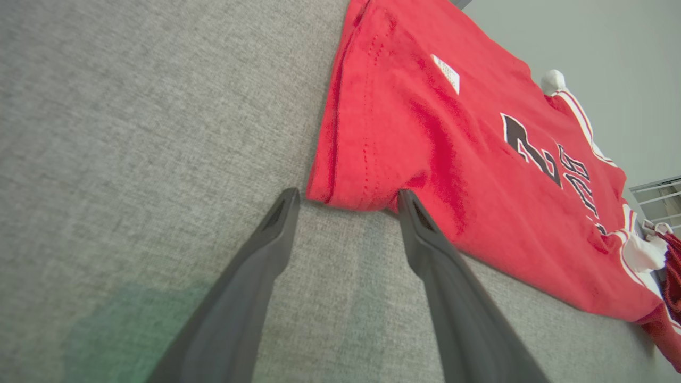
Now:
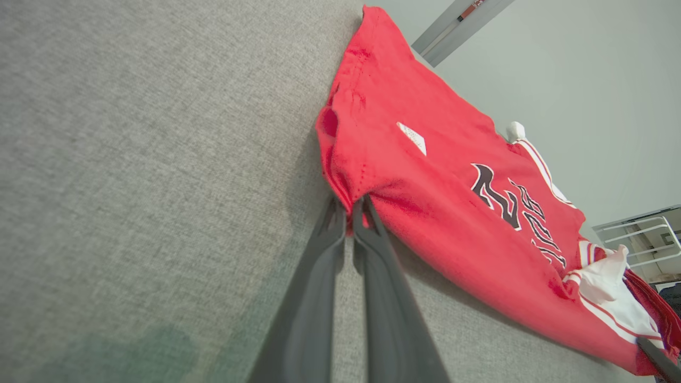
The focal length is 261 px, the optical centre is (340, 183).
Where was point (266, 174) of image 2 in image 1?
[251, 130]
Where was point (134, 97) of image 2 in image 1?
[82, 41]
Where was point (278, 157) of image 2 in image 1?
[265, 109]
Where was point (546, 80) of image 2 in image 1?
[588, 22]
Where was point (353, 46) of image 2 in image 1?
out of view
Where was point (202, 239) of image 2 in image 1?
[172, 209]
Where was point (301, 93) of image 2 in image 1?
[294, 32]
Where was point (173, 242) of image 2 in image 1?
[136, 214]
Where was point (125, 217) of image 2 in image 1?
[76, 186]
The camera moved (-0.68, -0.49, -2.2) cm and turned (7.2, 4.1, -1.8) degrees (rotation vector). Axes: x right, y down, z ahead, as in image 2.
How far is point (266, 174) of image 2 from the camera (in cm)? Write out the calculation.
Same point in image 1: (251, 130)
Lens distortion: small
Without the rotation = (251, 130) rotated by (-7.2, -4.1, 1.8) degrees = (233, 159)
Disparity in x = 233 - 266 = -33 px
Pixels from centre = 233 - 340 = -107 px
Depth = (focal length * move right - pixels from centre * move ahead) / disparity = (261 * (-0.68) - (-107) * (-2.2)) / (-33) = (-177.48 - 235.4) / (-33) = -412.88 / (-33) = 12.5 cm
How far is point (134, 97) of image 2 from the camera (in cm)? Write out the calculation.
Same point in image 1: (82, 41)
Lens distortion: too large to triangulate
Depth by eye ≈ 10.1 cm
